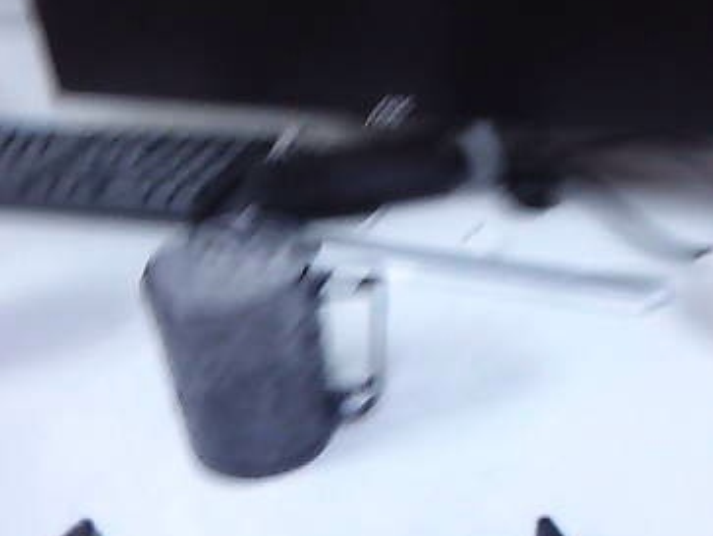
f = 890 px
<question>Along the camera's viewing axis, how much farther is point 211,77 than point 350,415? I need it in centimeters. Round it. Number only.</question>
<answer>16</answer>
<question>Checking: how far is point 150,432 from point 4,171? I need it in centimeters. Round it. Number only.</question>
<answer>35</answer>
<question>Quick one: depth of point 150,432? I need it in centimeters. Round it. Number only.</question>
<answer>46</answer>
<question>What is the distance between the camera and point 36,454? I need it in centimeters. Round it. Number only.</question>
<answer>46</answer>
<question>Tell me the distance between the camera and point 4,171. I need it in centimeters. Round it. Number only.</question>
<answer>71</answer>
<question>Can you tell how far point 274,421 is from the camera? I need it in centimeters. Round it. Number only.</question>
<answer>40</answer>
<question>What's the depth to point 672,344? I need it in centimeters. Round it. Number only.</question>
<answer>47</answer>
